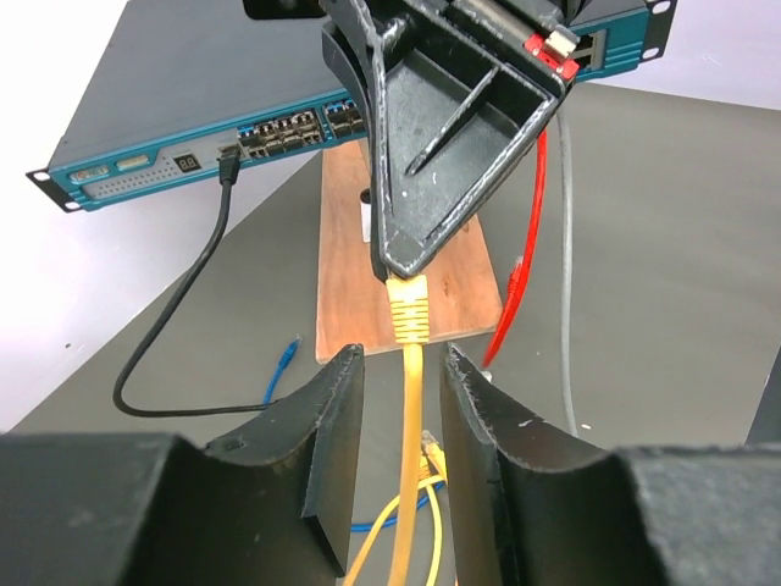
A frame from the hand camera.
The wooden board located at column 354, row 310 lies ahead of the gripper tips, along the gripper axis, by 27.8 centimeters.
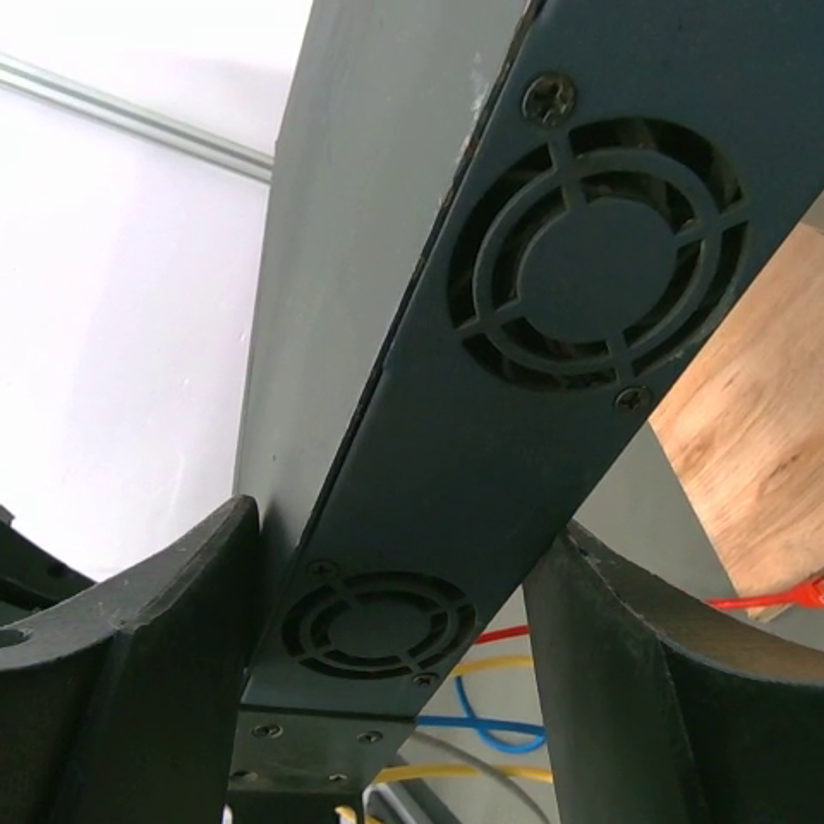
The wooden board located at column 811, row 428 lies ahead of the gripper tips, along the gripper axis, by 14.8 centimeters.
